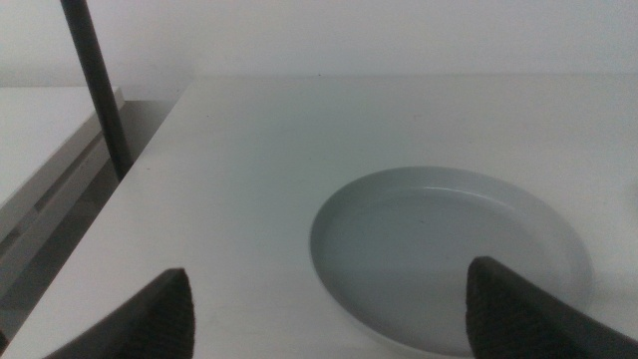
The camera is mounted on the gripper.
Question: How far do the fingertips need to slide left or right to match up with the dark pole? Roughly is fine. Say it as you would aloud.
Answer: twenty centimetres to the left

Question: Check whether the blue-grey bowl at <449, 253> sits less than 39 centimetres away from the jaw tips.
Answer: yes

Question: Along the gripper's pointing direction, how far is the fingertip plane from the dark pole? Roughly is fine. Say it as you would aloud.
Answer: thirty-one centimetres

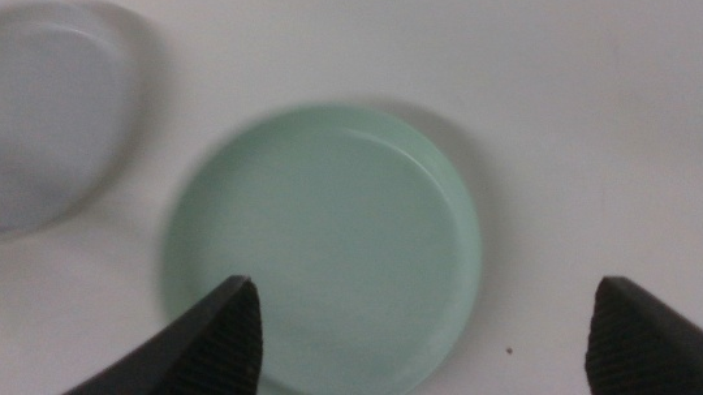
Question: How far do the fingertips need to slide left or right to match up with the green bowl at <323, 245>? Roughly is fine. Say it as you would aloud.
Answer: five centimetres to the left

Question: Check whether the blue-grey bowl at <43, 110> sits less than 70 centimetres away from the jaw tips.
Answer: yes

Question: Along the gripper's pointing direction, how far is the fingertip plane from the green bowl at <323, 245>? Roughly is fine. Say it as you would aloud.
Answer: twenty-one centimetres

